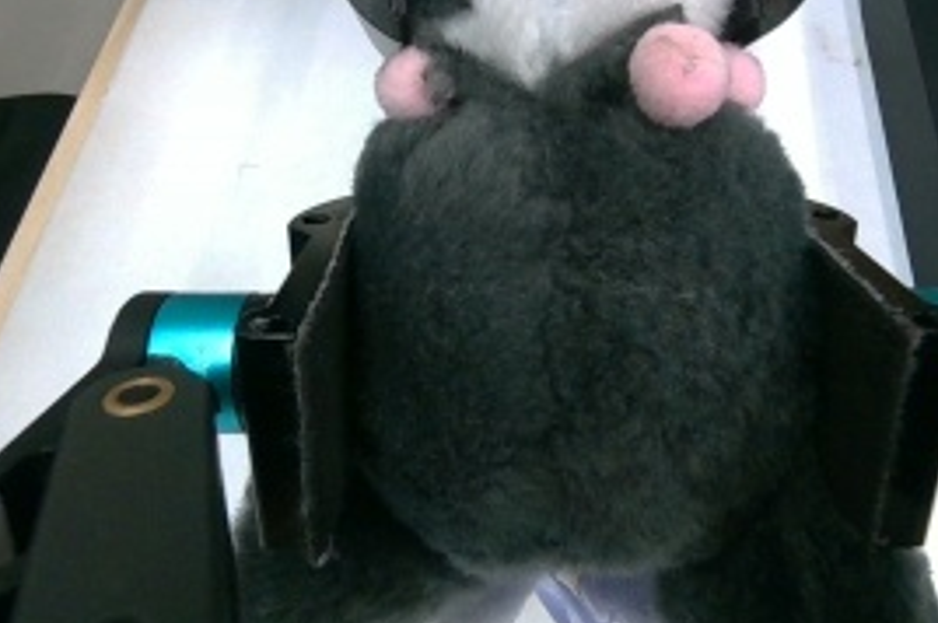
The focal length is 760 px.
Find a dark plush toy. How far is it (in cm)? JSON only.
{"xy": [582, 411], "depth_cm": 6.2}
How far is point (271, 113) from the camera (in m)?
0.281
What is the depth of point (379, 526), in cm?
7.6
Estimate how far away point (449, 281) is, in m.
0.065
